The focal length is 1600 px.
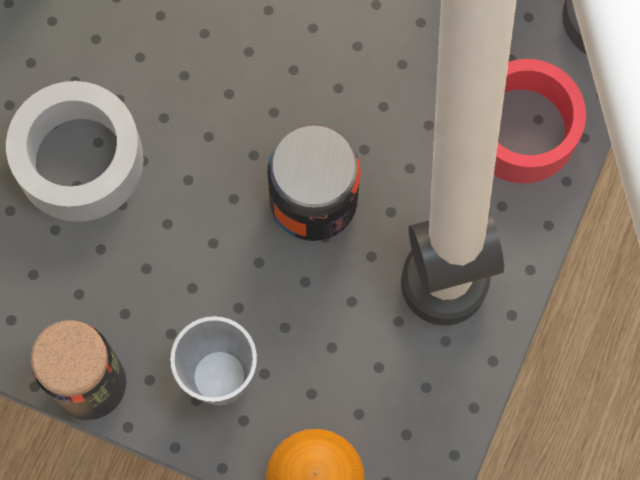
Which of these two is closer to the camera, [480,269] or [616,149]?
[616,149]

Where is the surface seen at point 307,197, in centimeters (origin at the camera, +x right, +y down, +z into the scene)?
(-1.0, -3.4, 127.8)

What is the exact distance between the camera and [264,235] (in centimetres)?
137.6

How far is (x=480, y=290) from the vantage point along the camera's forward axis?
4.359ft

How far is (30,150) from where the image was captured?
1364 millimetres

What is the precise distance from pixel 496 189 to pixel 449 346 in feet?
0.475

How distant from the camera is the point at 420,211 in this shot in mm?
1382

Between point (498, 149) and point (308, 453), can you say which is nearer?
point (308, 453)

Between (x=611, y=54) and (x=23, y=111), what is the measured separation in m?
0.771

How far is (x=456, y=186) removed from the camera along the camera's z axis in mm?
1101

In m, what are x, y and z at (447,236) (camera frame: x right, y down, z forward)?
(0.094, -0.003, 1.181)

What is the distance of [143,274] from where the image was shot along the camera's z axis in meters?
1.366

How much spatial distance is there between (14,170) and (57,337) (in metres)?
0.184

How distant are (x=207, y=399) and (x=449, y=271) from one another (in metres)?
0.214

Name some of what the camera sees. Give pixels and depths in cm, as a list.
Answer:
- cup [214, 360]: 134.4 cm
- jar [78, 370]: 121.7 cm

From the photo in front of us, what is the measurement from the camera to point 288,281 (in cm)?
136.6

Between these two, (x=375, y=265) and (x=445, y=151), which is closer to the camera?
(x=445, y=151)

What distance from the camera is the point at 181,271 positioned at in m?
1.367
